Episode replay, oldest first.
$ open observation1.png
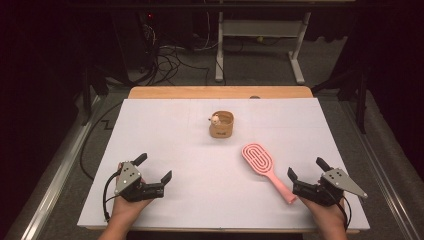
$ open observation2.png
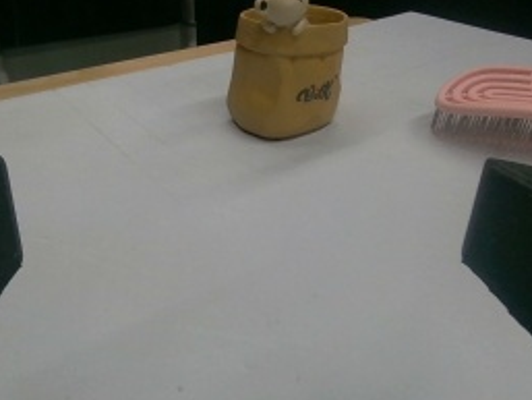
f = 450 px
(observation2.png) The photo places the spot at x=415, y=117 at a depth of 15 in.
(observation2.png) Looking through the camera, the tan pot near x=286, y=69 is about 12 in away.
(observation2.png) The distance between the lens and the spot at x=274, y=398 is 6 in.
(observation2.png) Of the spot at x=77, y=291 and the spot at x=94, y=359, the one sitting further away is the spot at x=77, y=291.
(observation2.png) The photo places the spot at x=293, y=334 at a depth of 7 in.
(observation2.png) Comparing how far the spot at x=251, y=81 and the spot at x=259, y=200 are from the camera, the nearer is the spot at x=259, y=200.
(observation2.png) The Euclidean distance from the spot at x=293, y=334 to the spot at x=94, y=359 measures 3 in.
